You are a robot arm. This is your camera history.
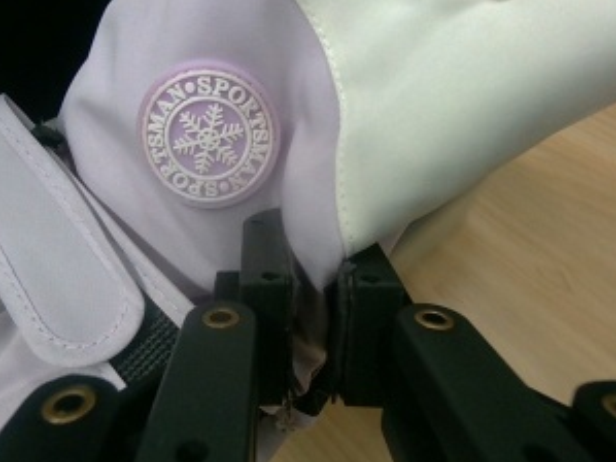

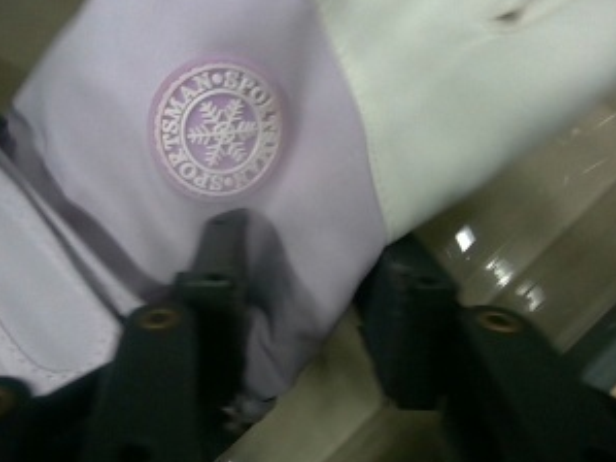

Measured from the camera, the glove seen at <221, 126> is 3.3 inches away.
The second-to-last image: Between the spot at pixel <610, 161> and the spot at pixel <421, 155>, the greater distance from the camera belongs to the spot at pixel <610, 161>.
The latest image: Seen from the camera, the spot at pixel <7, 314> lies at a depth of 3.1 inches.
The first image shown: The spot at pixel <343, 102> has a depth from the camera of 3.1 inches.
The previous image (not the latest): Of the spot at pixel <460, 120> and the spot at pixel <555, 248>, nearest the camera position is the spot at pixel <460, 120>.
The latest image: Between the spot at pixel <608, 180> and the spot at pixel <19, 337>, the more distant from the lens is the spot at pixel <608, 180>.
